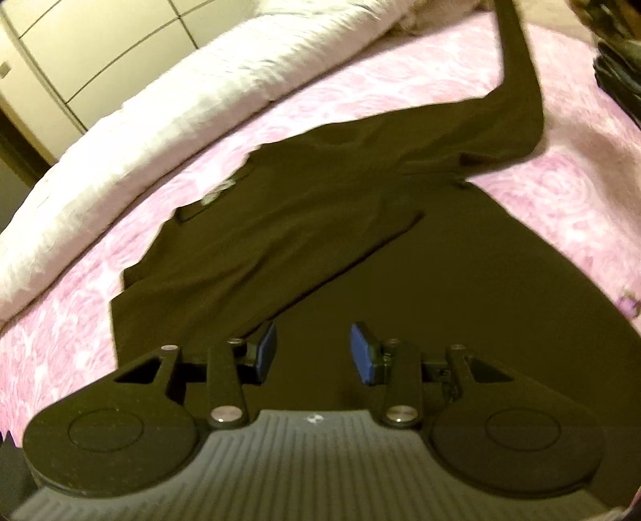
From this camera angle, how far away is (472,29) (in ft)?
1.750

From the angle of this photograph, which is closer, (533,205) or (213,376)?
(213,376)

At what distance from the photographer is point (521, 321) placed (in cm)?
22.2

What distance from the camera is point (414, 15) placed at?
0.507 m

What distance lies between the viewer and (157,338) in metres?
0.324

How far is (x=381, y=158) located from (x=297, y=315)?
0.225 m

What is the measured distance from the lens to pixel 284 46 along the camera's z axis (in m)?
0.489

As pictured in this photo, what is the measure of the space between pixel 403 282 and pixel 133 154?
20.57 inches

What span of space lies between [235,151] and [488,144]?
1.324ft

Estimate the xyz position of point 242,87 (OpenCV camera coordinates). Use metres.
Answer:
(-0.143, -0.329, 0.487)

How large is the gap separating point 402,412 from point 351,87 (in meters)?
0.566

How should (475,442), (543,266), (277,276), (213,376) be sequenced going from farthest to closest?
(277,276), (543,266), (213,376), (475,442)

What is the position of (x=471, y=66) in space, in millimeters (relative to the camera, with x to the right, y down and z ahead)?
(300, -385, 440)

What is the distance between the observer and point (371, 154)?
0.381 m

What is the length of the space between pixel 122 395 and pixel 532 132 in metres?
0.475

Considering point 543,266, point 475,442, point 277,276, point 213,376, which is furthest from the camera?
point 277,276

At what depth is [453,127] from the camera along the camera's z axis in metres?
0.363

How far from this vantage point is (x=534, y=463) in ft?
0.123

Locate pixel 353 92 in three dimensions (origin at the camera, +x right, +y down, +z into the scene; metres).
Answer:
(0.062, -0.310, 0.485)

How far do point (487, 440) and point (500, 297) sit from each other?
234 millimetres

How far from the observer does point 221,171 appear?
47.0cm

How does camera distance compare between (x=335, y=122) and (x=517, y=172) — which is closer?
(x=517, y=172)

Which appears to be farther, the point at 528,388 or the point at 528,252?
the point at 528,252
